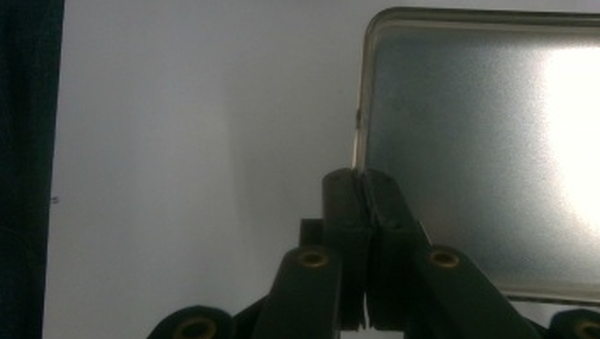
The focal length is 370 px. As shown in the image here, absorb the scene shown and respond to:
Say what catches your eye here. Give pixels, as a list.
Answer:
- case (522,139)

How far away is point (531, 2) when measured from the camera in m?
0.274

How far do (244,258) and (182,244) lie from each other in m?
0.029

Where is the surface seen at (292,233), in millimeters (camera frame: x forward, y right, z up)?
(180, -3, -31)

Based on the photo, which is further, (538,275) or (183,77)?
(183,77)

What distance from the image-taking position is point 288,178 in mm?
189

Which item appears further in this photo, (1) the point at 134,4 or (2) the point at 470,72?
(1) the point at 134,4

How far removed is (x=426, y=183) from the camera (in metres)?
0.128

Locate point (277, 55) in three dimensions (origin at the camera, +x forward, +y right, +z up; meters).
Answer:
(0.216, -0.013, 0.067)

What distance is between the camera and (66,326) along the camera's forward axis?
15.3 cm

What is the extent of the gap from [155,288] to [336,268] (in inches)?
4.80

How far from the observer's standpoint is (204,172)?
7.25 inches

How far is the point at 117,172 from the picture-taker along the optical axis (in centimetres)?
17.8

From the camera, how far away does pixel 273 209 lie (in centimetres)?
18.2

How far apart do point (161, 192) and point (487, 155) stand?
141 mm

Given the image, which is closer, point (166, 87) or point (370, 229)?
point (370, 229)

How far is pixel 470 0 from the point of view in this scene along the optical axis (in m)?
0.262

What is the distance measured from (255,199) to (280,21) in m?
0.114
